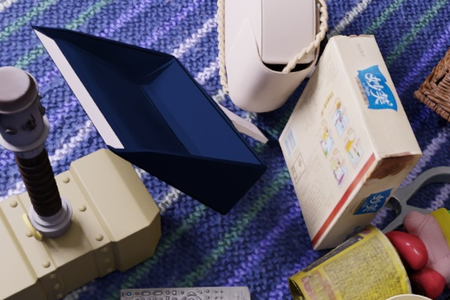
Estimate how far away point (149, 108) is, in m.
0.832
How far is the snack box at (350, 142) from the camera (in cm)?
87.4
